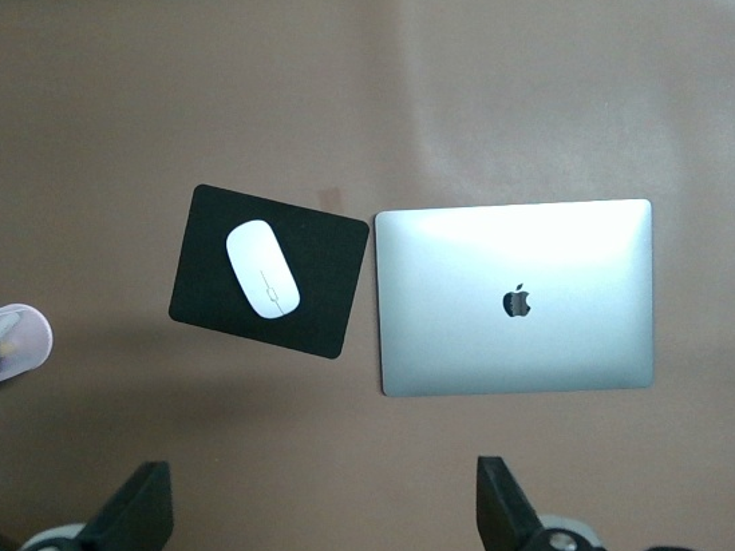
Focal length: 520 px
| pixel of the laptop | (x=516, y=296) |
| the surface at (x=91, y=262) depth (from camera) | 60 centimetres. |
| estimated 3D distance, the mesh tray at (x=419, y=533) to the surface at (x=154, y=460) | Can't see any mesh tray. |
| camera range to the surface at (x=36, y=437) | 62 centimetres. |
